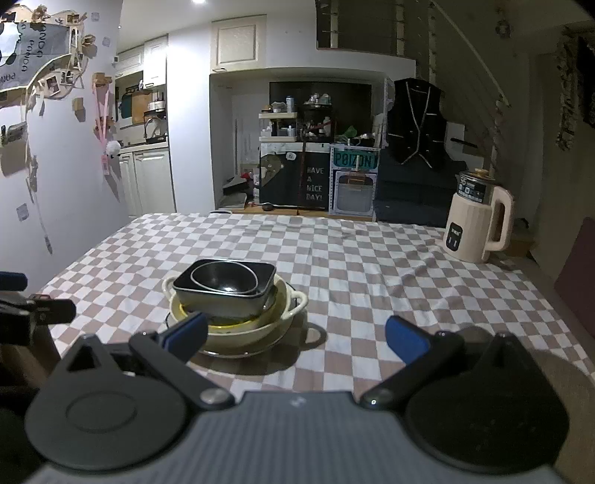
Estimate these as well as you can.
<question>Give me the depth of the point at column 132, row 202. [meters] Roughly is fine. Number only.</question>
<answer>2.52</answer>
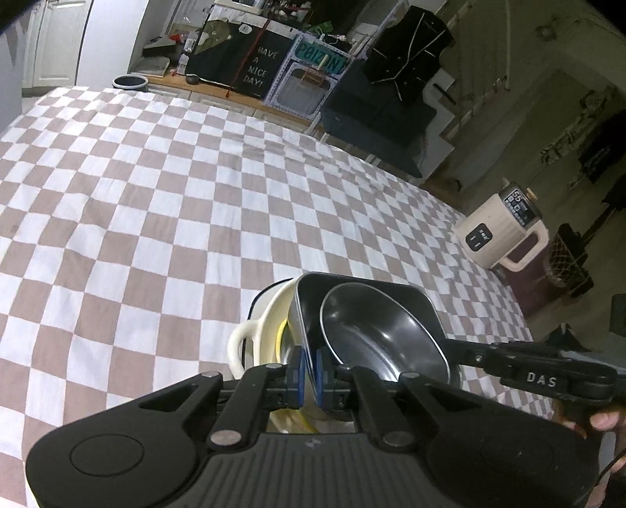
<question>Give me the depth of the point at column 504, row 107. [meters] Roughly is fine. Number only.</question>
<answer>1.85</answer>
